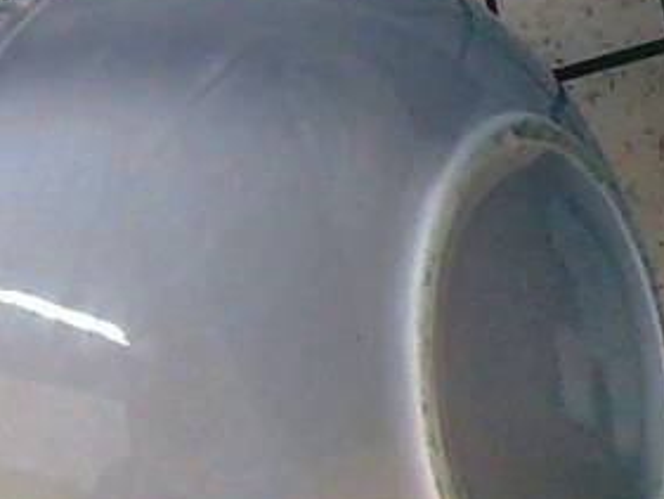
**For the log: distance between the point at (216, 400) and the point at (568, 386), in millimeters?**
Estimated: 45 millimeters.

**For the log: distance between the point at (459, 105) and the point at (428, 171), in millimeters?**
Estimated: 13 millimeters.

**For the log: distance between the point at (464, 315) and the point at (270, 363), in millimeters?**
Estimated: 22 millimeters.

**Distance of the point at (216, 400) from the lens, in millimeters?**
Close to 87 millimeters.

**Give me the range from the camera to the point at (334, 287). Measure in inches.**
Looks like 3.5 inches.

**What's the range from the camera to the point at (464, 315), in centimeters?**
9.7 centimeters or so.

